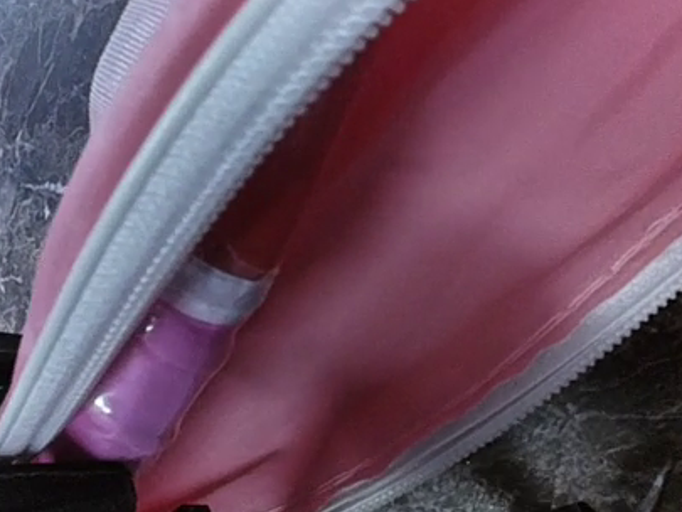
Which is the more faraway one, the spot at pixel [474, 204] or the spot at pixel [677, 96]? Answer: From the camera's viewpoint, the farther of the spot at pixel [474, 204] and the spot at pixel [677, 96] is the spot at pixel [474, 204].
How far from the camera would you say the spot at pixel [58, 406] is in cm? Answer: From the viewpoint of this photo, the spot at pixel [58, 406] is 7.6 centimetres away.
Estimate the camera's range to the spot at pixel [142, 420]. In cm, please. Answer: The distance between the lens and the spot at pixel [142, 420] is 9.1 centimetres.
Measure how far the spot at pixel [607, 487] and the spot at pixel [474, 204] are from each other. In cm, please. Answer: The 3D distance between the spot at pixel [607, 487] and the spot at pixel [474, 204] comes to 6.4 centimetres.
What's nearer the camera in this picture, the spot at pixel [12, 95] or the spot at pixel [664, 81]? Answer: Between the spot at pixel [12, 95] and the spot at pixel [664, 81], the one more in the foreground is the spot at pixel [664, 81].
